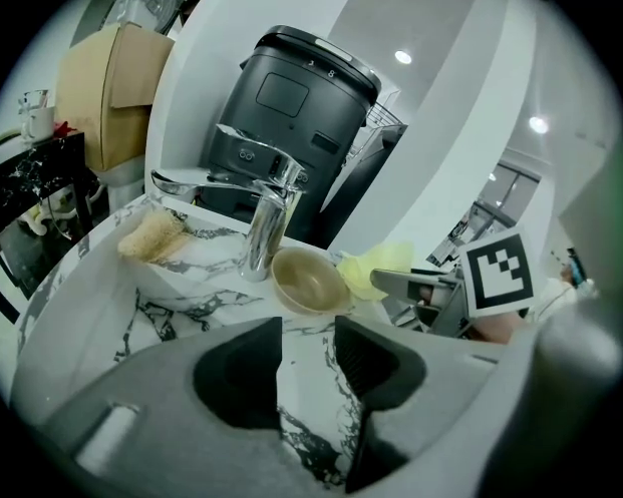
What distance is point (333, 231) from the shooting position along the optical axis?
0.906 meters

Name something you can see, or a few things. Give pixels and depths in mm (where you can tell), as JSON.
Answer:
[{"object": "chrome faucet", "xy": [260, 226], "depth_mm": 171}, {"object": "tan sponge", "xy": [154, 235]}]

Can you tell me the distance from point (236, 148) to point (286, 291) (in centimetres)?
54.8

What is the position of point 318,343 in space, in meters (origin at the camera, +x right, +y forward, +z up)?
(0.016, 0.299, -0.205)

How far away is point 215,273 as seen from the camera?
0.637 feet

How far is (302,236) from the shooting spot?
0.807 metres

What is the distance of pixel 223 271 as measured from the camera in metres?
0.203

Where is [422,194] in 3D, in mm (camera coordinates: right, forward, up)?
(266, 303, 128)

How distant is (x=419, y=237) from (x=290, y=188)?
1.341ft

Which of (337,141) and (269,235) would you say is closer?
(269,235)

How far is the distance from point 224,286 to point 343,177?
1054 mm

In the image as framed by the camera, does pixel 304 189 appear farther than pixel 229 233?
Yes

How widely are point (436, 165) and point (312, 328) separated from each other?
18.19 inches

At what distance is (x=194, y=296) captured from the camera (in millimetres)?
191

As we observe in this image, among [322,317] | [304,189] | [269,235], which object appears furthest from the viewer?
[304,189]

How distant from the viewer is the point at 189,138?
1.463 ft

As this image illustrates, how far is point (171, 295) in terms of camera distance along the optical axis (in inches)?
7.35

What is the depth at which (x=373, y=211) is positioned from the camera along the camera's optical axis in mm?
460
